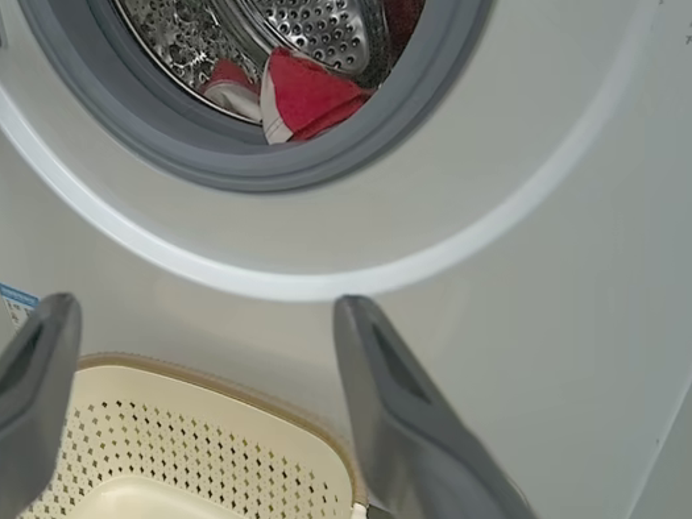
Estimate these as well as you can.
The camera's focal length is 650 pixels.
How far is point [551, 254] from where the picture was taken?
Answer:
Maybe 36 cm.
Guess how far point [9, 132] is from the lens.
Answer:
It's roughly 45 cm from the lens.
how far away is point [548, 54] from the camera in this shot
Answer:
Approximately 32 cm.
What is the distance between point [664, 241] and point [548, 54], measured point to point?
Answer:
Just about 10 cm.
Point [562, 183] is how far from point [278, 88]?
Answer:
Estimated: 21 cm.
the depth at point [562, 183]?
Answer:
33 cm.
